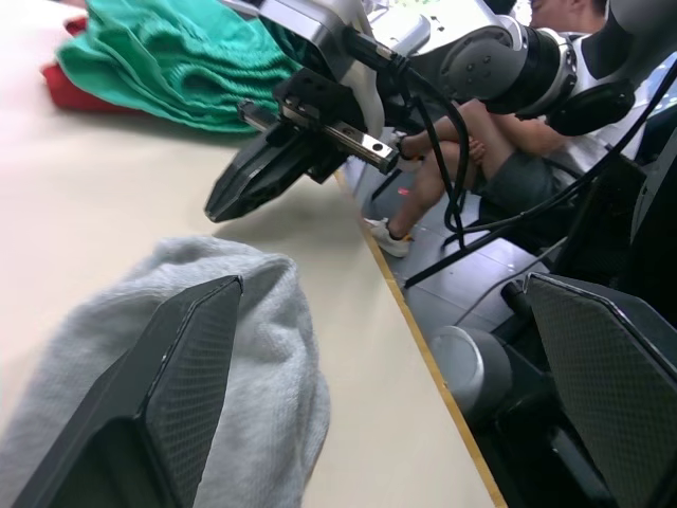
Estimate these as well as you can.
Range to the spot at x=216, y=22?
39.9 cm
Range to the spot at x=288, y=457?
13.7 cm
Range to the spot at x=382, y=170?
24.0 cm
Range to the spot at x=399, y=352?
21.0 cm
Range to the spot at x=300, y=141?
24.8 cm
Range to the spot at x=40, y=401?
12.6 cm
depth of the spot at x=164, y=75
31.3 cm
